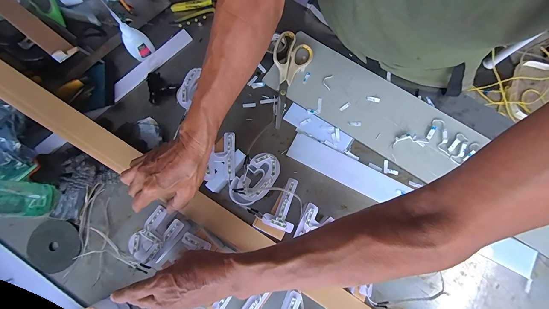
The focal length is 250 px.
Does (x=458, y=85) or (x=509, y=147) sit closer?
(x=509, y=147)

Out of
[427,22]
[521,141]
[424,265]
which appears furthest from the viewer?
[427,22]

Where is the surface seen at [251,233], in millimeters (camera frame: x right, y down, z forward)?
(-38, 130, 416)

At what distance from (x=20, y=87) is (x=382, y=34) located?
60.7 centimetres

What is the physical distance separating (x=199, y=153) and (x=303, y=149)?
0.660 feet

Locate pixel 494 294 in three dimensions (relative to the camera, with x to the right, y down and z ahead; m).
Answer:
(0.367, 0.234, 0.421)

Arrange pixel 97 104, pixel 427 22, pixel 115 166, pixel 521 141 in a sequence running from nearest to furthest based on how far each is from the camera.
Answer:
pixel 521 141
pixel 427 22
pixel 115 166
pixel 97 104

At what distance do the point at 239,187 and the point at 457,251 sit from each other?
29.6cm

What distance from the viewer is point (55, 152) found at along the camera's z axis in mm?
466

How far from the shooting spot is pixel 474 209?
0.184 m

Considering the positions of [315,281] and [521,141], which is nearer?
[521,141]

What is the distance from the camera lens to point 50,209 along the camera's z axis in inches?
17.57

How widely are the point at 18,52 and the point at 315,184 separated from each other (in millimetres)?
598

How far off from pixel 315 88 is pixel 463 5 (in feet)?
0.968

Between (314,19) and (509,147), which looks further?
(314,19)

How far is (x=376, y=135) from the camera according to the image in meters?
0.475

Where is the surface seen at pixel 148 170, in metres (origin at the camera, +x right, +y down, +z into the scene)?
(-0.169, 0.021, 0.337)

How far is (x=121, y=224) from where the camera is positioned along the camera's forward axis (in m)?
0.453

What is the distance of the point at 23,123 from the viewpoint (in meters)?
0.455

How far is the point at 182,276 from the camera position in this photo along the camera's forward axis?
1.033 feet

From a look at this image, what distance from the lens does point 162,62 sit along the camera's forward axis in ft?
1.685

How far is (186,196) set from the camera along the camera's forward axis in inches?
14.35

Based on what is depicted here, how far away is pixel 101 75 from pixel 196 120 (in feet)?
0.994
